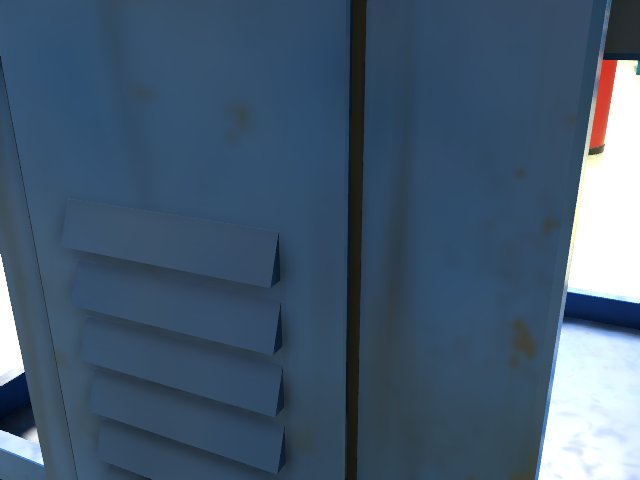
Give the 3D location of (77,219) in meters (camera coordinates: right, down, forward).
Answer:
(-0.095, -0.008, 0.236)

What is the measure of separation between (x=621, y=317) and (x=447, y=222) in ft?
2.585

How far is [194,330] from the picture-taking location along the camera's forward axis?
0.224 metres

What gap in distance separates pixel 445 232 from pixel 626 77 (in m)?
4.926

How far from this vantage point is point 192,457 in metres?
0.255

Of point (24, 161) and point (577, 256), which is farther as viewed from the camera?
point (577, 256)

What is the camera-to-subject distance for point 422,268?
18.8 centimetres

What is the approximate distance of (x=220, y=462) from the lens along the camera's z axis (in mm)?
250

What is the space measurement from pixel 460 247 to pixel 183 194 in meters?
0.098

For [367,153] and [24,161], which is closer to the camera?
[367,153]

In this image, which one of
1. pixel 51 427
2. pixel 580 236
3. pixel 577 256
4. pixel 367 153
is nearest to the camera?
pixel 367 153

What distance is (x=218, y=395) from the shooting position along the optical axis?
0.753 feet

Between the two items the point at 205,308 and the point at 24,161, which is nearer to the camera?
the point at 205,308

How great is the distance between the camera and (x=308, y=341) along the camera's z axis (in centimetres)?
21.1

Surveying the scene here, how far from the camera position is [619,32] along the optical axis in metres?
0.250

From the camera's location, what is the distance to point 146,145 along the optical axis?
0.213 meters

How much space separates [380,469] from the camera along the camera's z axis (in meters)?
0.221

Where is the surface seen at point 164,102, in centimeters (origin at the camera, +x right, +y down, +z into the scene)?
(-5.3, -4.7, 20.4)

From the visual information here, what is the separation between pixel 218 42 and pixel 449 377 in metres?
0.130

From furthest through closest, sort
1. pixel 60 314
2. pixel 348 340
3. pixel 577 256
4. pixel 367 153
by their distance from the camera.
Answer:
1. pixel 577 256
2. pixel 60 314
3. pixel 348 340
4. pixel 367 153

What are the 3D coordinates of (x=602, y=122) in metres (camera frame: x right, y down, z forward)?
(0.923, -0.384, 1.965)

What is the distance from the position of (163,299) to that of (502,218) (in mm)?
129

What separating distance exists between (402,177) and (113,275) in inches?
4.99
